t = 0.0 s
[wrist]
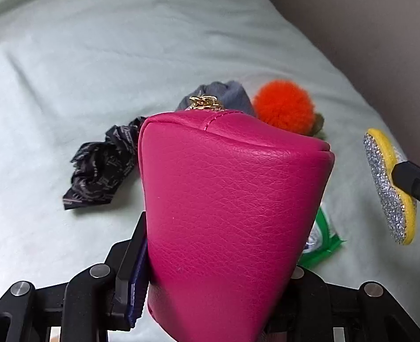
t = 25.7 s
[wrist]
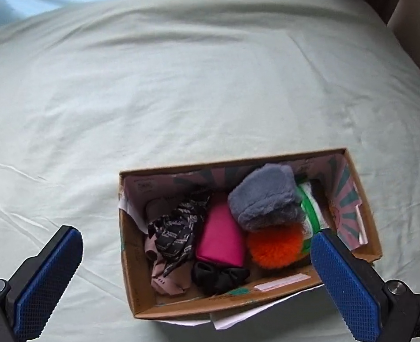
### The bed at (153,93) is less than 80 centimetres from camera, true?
Yes

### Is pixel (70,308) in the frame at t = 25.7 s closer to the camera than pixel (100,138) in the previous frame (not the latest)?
No

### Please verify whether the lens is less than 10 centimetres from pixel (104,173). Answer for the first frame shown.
No

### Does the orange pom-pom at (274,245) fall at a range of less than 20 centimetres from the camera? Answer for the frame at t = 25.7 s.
No

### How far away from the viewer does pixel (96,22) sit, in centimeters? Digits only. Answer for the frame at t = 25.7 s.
50.8

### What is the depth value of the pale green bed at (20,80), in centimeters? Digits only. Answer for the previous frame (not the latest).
25.9

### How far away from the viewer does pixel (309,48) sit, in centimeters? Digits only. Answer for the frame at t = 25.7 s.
55.5

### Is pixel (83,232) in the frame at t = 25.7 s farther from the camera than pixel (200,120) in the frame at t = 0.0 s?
Yes

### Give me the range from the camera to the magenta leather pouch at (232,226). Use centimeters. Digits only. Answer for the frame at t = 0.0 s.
6.7

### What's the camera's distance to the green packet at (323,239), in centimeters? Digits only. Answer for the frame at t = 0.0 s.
25.7

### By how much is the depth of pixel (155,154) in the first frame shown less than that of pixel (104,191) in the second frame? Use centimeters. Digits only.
31.2

